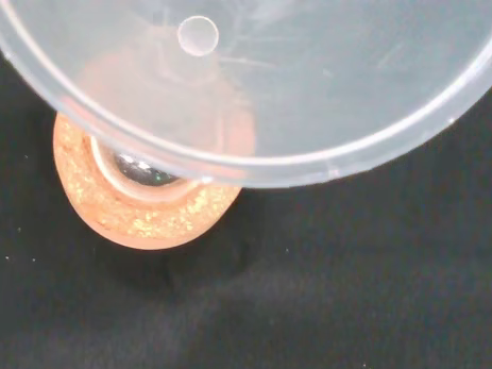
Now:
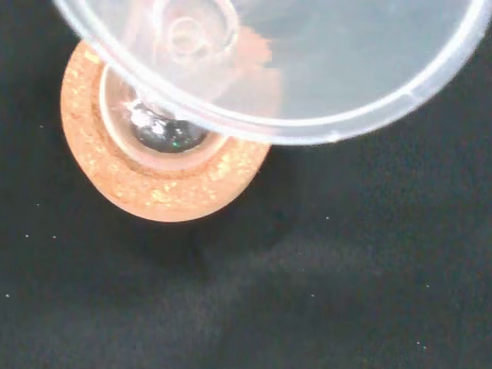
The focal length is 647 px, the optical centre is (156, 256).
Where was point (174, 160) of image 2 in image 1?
[156, 192]
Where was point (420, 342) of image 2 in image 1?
[366, 366]
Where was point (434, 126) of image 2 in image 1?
[380, 172]
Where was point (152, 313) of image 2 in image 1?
[124, 333]
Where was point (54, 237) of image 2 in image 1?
[33, 258]
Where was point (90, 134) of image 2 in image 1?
[80, 165]
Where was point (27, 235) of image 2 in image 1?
[7, 255]
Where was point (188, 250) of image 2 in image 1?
[160, 275]
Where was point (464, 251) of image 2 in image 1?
[405, 285]
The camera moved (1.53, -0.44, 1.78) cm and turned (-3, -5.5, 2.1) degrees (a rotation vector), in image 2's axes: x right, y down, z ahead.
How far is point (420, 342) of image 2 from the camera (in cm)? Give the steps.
Same point in image 1: (366, 366)
Lens distortion: small
Corrected for the turn = (366, 366) rotated by (3, 5.5, -2.1) degrees = (439, 326)
Disparity in x = 439 - 420 = 19 px
Pixels from centre = 439 - 156 = 283 px
Depth = (focal length * move right - pixels from centre * move ahead) / disparity = (647 * 1.53 - 283 * 1.78) / 19 = (989.91 - 503.74) / 19 = 486.17 / 19 = 25.6 cm
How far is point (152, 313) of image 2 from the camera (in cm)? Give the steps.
Same point in image 1: (124, 333)
Lens distortion: small
Corrected for the turn = (124, 333) rotated by (3, 5.5, -2.1) degrees = (188, 299)
Disparity in x = 188 - 152 = 36 px
Pixels from centre = 188 - 156 = 32 px
Depth = (focal length * move right - pixels from centre * move ahead) / disparity = (647 * 1.53 - 32 * 1.78) / 36 = (989.91 - 56.96) / 36 = 932.95 / 36 = 25.9 cm
